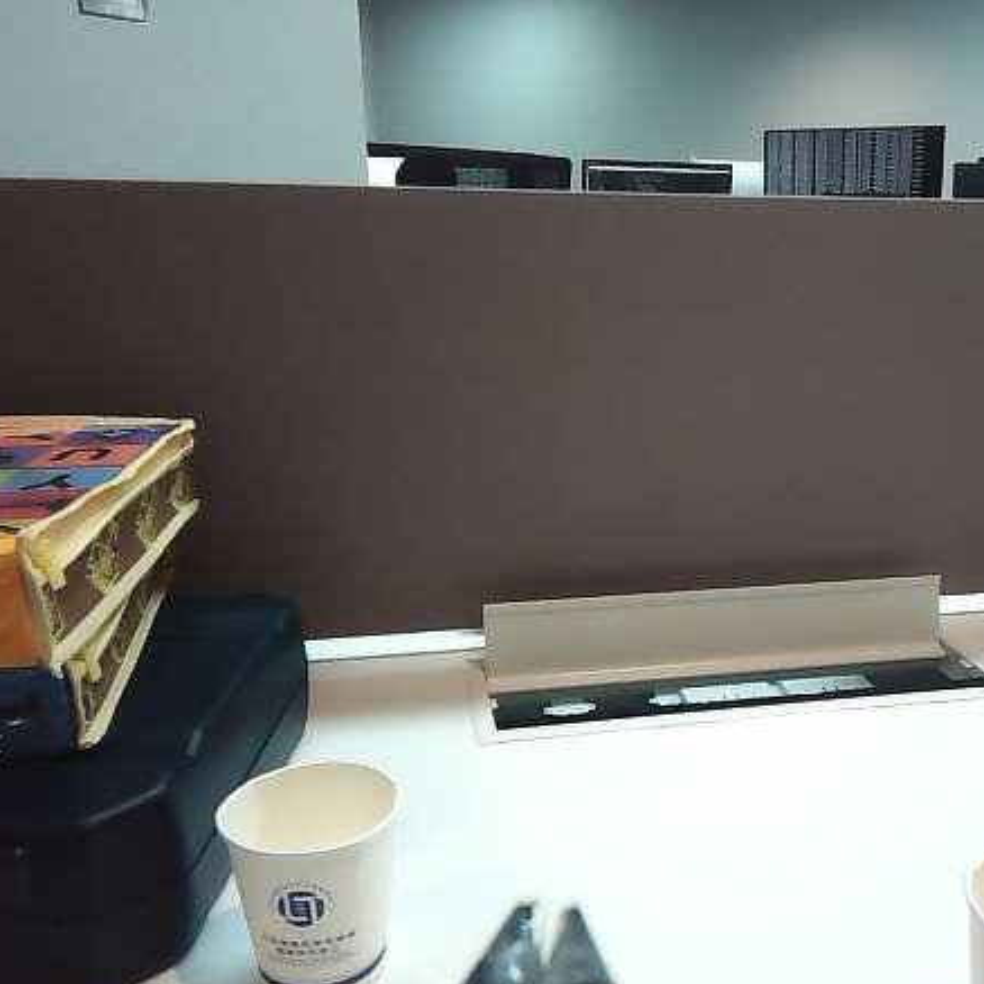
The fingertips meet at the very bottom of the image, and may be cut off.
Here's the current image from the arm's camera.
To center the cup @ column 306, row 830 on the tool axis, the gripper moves 14.5 cm to the left and 25.7 cm down.
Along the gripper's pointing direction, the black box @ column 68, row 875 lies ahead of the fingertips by 23.4 cm.
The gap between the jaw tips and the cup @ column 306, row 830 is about 40.2 cm.
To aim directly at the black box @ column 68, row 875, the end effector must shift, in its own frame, down.
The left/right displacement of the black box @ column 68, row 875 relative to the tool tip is 22.9 cm to the left.
